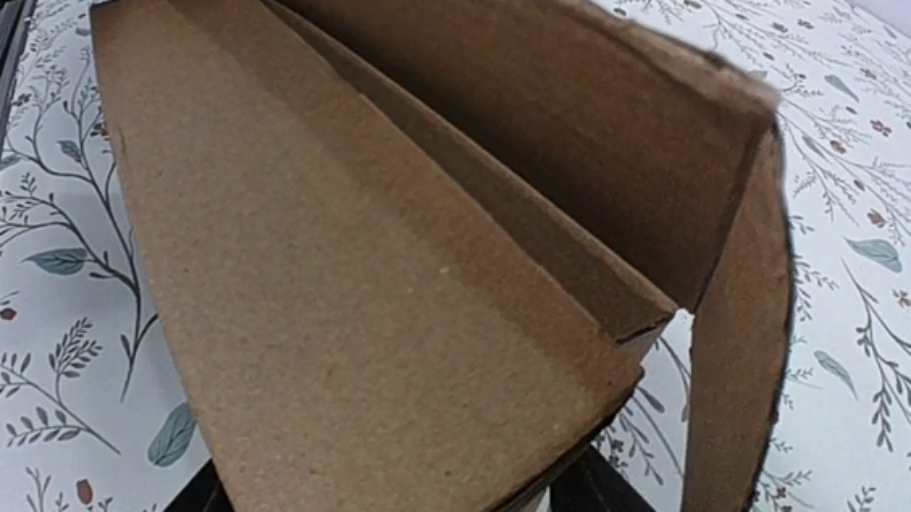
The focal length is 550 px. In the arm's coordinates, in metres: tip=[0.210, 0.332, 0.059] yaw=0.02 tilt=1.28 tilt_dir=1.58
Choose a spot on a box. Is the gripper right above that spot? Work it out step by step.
Box: pixel (428, 188)
Spot straight below the gripper: (402, 461)
Error right in the image ≈ 0.004 m
Error up in the image ≈ 0.033 m
Image right, in the arm's axes = (cos(yaw), sin(yaw)) = (cos(0.02), sin(0.02)) = (1.000, 0.020)
Image up, in the arm's axes = (-sin(yaw), cos(yaw)) = (-0.020, 1.000)
Move = error right × image right + error up × image up = 0.004 × (1.000, 0.020) + 0.033 × (-0.020, 1.000) = (0.003, 0.033) m
Goal = tip + move = (0.210, 0.332) + (0.003, 0.033) = (0.213, 0.365) m
Distance to move = √(0.003² + 0.033²) = 0.033 m
Lined up (within 0.02 m)? 0.033 ≥ 0.02, so no
